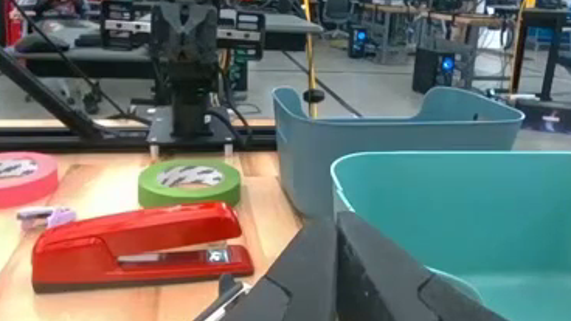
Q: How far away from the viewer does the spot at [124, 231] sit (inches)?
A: 16.3 in
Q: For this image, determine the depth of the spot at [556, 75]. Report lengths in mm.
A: 5318 mm
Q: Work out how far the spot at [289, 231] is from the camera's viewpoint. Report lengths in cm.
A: 53.0 cm
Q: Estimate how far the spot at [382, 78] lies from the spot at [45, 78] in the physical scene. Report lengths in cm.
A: 498.7 cm
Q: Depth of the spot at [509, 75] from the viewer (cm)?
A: 524.4 cm
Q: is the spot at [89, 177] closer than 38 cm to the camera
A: No
